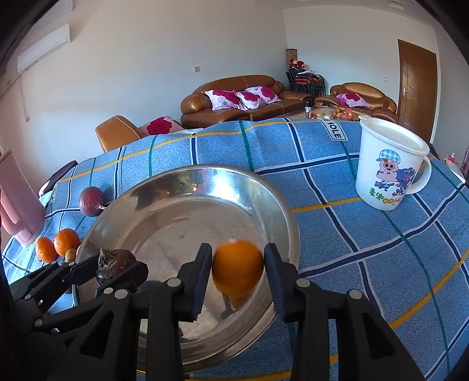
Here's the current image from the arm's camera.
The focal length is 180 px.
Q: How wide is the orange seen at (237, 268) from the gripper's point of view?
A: ~1.3 in
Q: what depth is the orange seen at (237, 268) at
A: ~4.0 in
